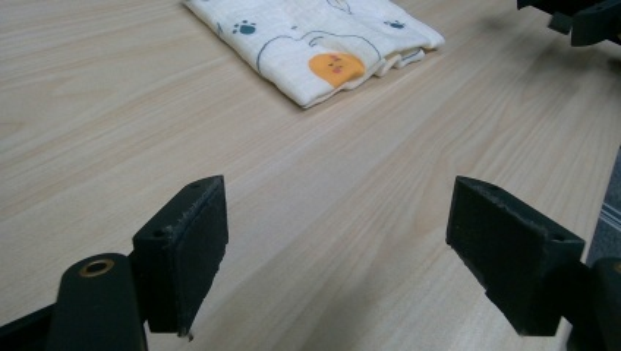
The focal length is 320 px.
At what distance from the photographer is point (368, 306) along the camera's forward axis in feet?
0.413

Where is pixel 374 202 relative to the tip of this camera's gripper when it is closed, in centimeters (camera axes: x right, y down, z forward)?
(2.1, 0.6, 4.2)

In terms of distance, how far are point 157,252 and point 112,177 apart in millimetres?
100

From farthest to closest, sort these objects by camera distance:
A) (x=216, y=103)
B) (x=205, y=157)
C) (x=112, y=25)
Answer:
(x=112, y=25)
(x=216, y=103)
(x=205, y=157)

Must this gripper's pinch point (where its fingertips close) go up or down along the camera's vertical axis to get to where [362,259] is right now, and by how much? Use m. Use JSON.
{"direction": "down", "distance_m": 0.029}

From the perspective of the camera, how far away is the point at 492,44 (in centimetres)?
27.7

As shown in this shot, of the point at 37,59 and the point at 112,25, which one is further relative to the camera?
the point at 112,25

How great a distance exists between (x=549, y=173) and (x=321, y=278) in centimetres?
15.7

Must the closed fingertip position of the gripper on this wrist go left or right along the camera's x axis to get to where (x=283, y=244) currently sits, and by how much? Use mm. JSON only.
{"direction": "left", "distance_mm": 21}

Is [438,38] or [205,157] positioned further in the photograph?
[438,38]

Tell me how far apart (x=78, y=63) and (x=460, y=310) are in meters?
0.237

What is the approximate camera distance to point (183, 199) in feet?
0.255

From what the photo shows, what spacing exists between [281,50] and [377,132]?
0.079 metres

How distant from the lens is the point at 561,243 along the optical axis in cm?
6.2

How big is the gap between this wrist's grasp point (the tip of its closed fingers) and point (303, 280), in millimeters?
40

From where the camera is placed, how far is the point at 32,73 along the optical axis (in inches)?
6.83

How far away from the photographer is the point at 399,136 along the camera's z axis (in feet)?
0.614

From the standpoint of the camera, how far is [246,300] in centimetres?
12.0

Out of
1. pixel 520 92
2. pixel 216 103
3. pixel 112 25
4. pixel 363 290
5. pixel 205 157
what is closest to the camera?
pixel 363 290

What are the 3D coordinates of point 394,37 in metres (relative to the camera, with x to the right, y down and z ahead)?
(0.059, -0.098, 0.224)

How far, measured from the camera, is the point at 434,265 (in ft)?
0.462

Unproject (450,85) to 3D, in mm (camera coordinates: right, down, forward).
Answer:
(100, -65, 228)

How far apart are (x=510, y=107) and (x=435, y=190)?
0.109 meters

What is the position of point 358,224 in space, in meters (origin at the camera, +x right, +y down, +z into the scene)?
(0.022, 0.023, 0.147)

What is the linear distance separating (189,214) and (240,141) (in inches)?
3.91

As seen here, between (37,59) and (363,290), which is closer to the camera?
(363,290)

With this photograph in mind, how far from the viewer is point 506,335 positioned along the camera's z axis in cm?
12.7
